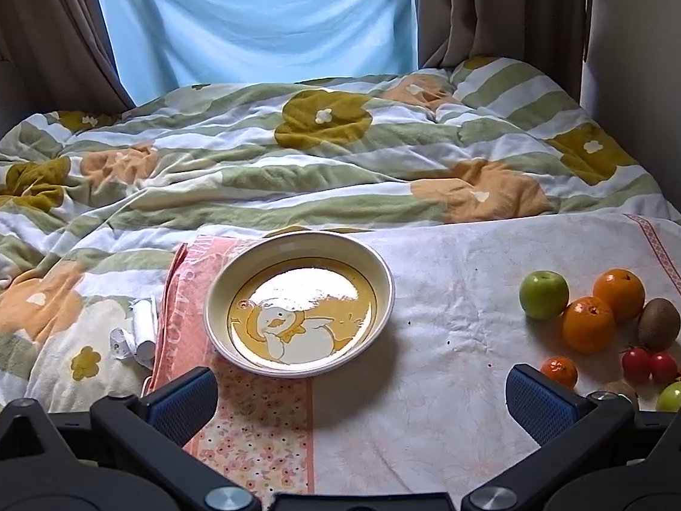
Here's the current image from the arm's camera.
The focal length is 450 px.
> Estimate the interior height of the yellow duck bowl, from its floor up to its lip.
0.028 meters
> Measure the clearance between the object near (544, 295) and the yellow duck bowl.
0.130 meters
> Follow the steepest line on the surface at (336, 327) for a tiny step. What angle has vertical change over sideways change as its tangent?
2 deg
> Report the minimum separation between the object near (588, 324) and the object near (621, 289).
0.019 meters
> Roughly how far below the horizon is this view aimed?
42 deg
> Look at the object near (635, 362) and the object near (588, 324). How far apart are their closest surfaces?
0.020 meters
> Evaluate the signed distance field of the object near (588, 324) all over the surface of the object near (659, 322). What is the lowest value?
0.033 meters
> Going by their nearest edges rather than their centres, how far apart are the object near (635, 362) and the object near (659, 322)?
0.012 meters
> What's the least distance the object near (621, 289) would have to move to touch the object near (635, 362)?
0.042 meters
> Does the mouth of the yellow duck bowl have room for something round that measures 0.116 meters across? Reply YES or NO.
YES
